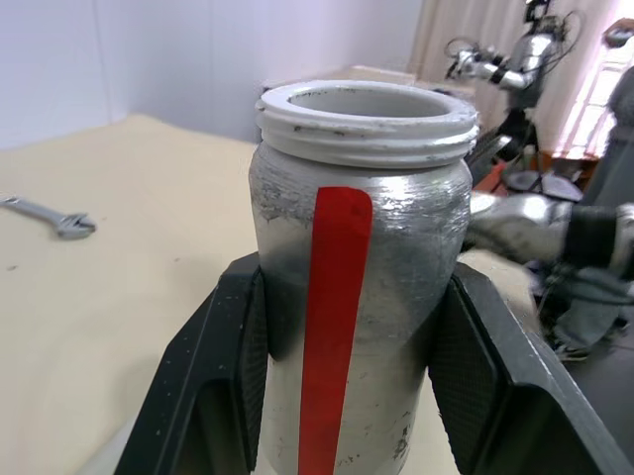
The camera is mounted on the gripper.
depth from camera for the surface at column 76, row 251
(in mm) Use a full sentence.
Relative to the camera, the surface at column 76, row 251 sits at a depth of 373 millimetres.
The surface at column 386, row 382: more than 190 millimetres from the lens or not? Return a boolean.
false
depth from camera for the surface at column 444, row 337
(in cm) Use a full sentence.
Looking through the camera, the surface at column 444, row 337 is about 7.8 centimetres away.
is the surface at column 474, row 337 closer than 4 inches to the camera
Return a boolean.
true
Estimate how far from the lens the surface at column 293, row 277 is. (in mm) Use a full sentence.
In this image, the depth of the surface at column 293, row 277 is roughly 70 millimetres.
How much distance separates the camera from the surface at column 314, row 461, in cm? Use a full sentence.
Relative to the camera, the surface at column 314, row 461 sits at a depth of 8.7 centimetres.
